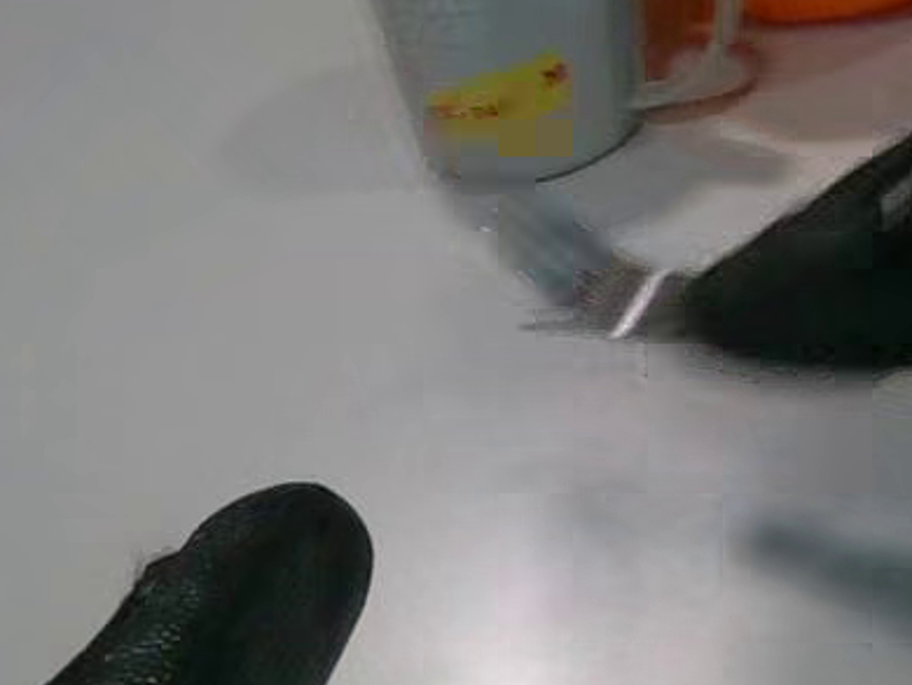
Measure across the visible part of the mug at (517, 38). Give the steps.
Physical size ≈ 9.3 cm
Edge pixels: (384, 38), (733, 38)
Apparent size = 733 - 384 = 349 px
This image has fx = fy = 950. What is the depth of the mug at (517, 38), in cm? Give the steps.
Depth = focal length · physical size / apparent size = 950 · 9.3 / 349 = 25.3 cm
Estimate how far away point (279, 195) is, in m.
0.302
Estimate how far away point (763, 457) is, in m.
0.209
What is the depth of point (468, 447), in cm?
22.4
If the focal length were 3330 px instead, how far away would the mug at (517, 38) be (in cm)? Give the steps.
Depth = focal length · physical size / apparent size = 3330 · 9.3 / 349 = 88.7 cm
